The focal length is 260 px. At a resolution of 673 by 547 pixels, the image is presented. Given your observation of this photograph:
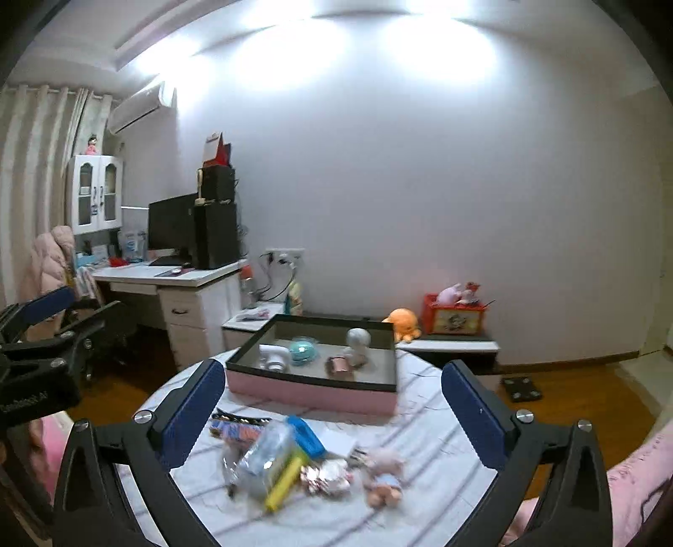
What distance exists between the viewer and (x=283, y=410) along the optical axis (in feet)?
1.19

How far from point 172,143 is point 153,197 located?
1.537 feet

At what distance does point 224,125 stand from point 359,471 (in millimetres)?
1917

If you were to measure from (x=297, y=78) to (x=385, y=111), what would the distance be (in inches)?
24.23

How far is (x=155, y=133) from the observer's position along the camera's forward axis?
1.51m

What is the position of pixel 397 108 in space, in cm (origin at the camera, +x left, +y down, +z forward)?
(-38.2, -104.0, 120.1)

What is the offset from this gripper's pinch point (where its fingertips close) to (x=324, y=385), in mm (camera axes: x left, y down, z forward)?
(11, 103, 228)

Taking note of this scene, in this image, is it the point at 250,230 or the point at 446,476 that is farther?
the point at 250,230

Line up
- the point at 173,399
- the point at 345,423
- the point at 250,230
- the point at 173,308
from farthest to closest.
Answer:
the point at 250,230
the point at 173,308
the point at 345,423
the point at 173,399

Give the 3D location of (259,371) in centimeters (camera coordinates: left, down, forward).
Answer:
(11.1, 12.8, 37.7)

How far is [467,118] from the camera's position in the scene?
1131mm

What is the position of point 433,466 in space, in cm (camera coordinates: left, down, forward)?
(-12.5, 21.8, 24.6)

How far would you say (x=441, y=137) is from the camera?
3.941ft

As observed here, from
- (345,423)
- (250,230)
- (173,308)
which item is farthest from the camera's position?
(250,230)

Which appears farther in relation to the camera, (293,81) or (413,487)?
(293,81)

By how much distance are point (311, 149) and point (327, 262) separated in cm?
68.4

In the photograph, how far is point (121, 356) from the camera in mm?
1458

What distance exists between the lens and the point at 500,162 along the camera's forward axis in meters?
1.16

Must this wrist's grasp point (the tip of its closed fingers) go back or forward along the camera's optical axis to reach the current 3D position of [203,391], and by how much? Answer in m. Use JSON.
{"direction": "back", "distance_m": 0.045}

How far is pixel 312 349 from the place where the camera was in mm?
505

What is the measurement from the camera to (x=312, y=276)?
1.55 meters

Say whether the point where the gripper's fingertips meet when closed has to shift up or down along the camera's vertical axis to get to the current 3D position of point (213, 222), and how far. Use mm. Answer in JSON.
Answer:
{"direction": "up", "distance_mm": 389}

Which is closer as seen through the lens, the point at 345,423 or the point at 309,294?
the point at 345,423

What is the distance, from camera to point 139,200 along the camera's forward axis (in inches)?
66.75

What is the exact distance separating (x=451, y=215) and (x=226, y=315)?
4.547ft

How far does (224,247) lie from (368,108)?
116.5cm

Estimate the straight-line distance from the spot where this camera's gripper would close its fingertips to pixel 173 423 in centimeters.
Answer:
8.5
